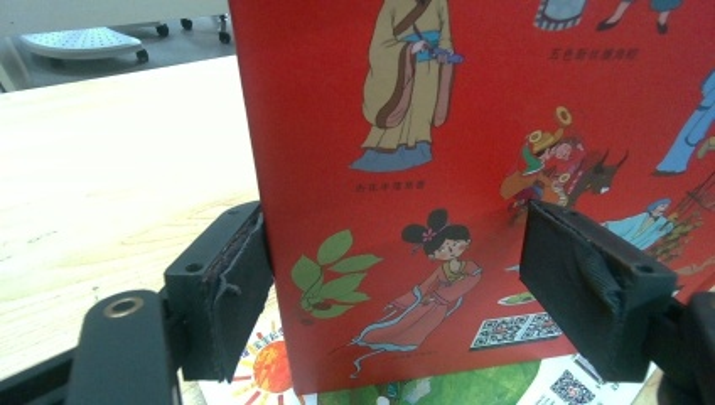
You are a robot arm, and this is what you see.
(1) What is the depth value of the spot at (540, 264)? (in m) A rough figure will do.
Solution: about 0.09 m
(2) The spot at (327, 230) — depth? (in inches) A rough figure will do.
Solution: about 4 in
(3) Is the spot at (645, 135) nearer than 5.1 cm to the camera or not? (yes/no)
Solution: no
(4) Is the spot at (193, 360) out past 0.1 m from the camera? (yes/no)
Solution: no
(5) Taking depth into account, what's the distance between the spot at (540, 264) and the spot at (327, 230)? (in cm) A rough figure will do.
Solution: about 5 cm
